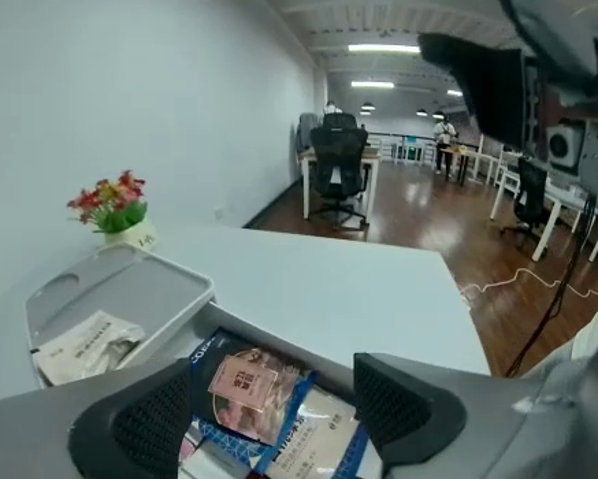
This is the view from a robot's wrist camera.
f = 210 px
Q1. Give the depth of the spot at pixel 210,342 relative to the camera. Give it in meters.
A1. Approximately 0.182 meters.

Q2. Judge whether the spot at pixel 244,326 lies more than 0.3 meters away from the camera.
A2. no

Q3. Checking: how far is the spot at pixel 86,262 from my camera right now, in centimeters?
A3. Around 22.4 centimeters.

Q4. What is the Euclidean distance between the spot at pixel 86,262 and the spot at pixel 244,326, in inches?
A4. Roughly 11.3 inches.

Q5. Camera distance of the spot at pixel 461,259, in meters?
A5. 1.750 meters or so.

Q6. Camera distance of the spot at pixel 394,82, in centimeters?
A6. 452.9 centimeters.

